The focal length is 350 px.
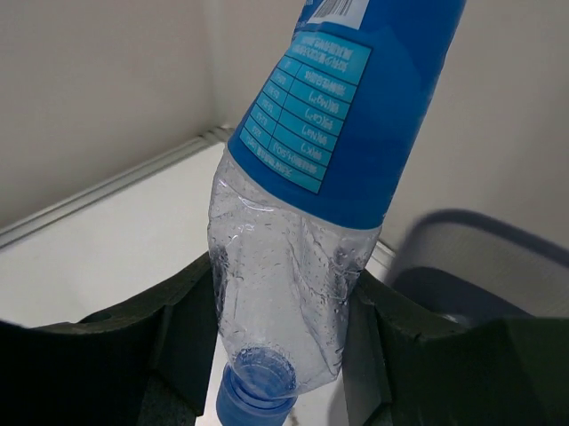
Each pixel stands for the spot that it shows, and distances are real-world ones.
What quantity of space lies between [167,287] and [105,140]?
29.69 inches

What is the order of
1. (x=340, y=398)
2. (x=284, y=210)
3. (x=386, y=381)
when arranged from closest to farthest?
(x=386, y=381) < (x=284, y=210) < (x=340, y=398)

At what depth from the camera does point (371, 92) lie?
0.079m

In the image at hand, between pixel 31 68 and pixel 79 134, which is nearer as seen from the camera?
pixel 31 68

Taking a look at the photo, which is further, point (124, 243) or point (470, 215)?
point (124, 243)

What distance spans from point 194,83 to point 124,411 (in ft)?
2.784

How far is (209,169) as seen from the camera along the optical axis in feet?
2.631

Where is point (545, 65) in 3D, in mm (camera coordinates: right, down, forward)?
(276, -159, 377)

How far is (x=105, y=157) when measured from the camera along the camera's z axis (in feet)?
2.490

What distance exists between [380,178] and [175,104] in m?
0.816

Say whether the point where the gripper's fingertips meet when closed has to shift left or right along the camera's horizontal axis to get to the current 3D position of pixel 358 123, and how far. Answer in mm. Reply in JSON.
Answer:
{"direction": "right", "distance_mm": 21}

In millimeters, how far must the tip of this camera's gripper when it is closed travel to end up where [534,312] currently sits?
370

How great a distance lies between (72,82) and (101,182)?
0.223 m

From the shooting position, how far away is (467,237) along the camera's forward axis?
0.371m

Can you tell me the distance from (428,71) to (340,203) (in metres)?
0.038

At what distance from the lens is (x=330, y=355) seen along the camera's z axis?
0.110 m

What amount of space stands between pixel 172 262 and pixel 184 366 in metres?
0.580

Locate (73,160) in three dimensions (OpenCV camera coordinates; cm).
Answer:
(-45.0, -10.4, 70.9)

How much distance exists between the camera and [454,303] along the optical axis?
41.6cm

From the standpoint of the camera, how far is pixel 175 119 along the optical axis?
83.6 centimetres

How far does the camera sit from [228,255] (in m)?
0.103

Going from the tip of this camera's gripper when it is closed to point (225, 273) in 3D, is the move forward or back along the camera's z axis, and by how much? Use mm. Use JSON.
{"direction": "back", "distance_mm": 43}

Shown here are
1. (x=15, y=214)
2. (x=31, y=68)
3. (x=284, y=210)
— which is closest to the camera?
(x=284, y=210)

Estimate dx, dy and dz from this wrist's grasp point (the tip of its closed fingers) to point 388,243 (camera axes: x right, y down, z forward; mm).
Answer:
(201, 48, 558)

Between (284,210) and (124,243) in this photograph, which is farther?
(124,243)

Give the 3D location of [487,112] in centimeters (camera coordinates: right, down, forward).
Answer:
(25.1, -12.6, 44.4)

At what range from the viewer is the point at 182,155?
833 mm
